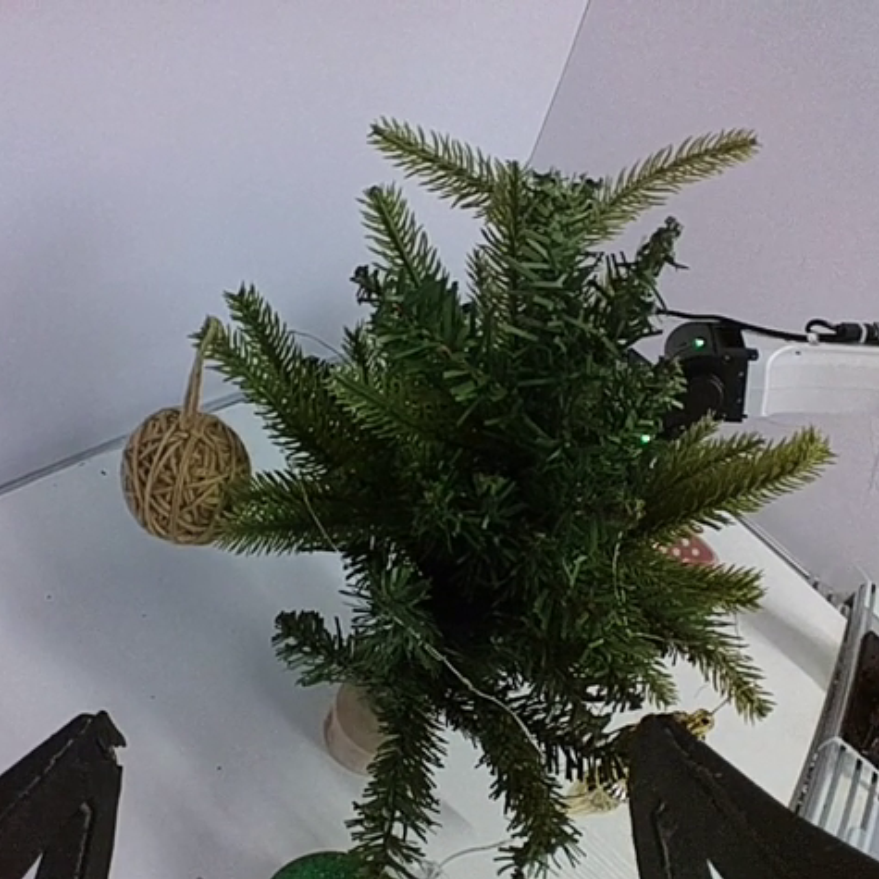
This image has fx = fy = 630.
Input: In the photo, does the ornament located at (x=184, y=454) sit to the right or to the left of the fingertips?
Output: left
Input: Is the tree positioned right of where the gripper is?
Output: Yes
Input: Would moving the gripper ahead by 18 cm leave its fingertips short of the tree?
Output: No
